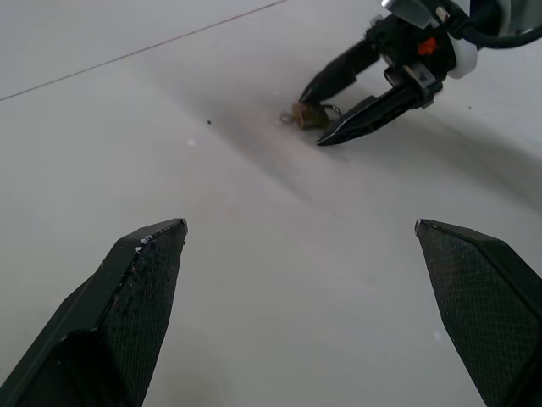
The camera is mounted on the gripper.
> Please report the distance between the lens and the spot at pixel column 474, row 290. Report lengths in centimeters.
7.3 centimeters
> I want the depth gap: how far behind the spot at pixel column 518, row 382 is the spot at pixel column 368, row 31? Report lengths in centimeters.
18.0 centimeters
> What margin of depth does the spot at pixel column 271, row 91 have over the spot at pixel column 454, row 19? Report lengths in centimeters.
7.5 centimeters
